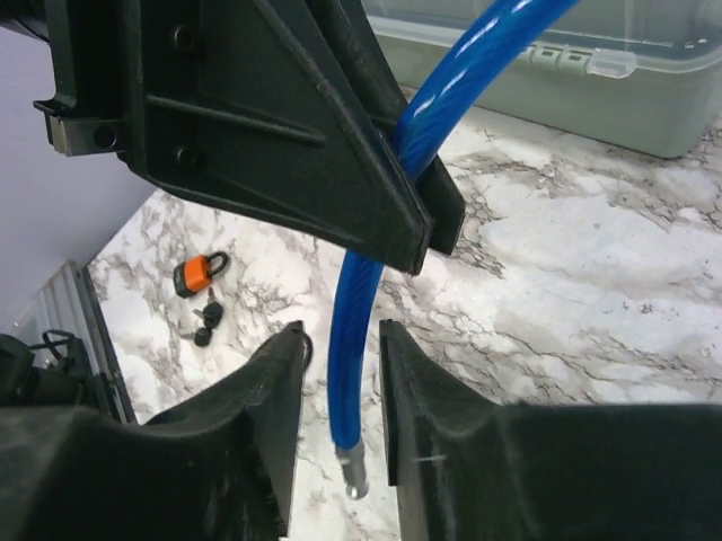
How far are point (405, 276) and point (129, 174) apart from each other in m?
0.564

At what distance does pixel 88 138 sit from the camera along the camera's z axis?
4.46 inches

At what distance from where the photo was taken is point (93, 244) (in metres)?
0.764

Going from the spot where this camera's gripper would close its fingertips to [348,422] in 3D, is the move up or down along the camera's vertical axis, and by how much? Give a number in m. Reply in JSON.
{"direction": "down", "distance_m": 0.031}

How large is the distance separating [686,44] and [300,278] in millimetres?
362

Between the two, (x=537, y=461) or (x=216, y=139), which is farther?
(x=216, y=139)

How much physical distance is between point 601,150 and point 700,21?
13.9 cm

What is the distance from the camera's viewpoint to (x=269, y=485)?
8.7 centimetres

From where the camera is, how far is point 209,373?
0.478 metres

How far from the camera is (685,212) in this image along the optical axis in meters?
0.316

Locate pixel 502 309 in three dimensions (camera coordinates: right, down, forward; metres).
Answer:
(0.110, 0.028, 0.351)

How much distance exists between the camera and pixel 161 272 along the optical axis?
0.606m

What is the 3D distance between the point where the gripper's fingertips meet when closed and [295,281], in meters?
0.333

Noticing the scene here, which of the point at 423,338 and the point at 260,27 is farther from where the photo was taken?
the point at 423,338

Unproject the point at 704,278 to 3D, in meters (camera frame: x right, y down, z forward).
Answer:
(0.228, 0.003, 0.292)

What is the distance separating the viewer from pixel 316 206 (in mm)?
113

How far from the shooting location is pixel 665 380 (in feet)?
0.917

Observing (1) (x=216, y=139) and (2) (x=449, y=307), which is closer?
(1) (x=216, y=139)

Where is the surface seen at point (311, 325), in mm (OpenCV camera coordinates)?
(-52, 51, 438)

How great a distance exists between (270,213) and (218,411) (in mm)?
55

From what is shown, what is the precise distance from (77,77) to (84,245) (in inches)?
30.18

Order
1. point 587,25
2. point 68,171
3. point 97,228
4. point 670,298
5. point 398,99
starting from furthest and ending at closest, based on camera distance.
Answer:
point 97,228 > point 68,171 > point 670,298 > point 587,25 > point 398,99

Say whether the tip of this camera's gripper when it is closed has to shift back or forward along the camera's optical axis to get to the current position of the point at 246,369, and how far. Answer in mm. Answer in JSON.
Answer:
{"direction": "back", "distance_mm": 47}

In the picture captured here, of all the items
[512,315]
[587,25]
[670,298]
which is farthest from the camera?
[512,315]

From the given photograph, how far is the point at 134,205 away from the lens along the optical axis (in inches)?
30.13

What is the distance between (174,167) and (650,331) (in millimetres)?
308

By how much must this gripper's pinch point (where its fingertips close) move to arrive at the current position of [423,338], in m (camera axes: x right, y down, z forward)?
(0.056, 0.035, 0.224)
